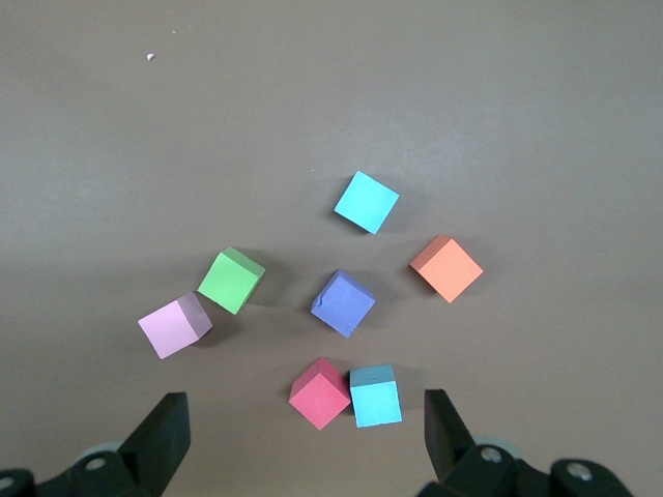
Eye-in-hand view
the spot at pixel 286,214 camera distance - 56.3 cm
the spot at pixel 290,283 observed depth - 57.6 cm
direct distance the spot at pixel 378,382–the spot at pixel 511,435 - 23.8 cm
depth at the spot at pixel 378,382 - 53.9 cm
direct distance the spot at pixel 286,214–the spot at pixel 419,145 - 20.6 cm
the spot at pixel 419,145 range from camera - 54.8 cm
camera depth of the spot at pixel 607,112 - 53.8 cm
distance the spot at pixel 607,112 to the spot at pixel 595,197 - 11.5 cm
